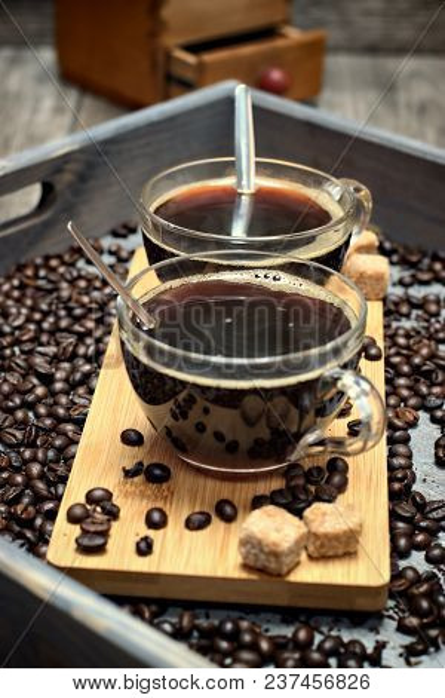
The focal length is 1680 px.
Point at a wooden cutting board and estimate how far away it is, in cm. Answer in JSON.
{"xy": [199, 490], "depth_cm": 68.8}
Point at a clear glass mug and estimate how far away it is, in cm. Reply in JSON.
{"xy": [254, 377], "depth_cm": 64.6}
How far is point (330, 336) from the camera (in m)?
0.672
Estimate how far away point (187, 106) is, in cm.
97.9
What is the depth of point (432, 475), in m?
0.735
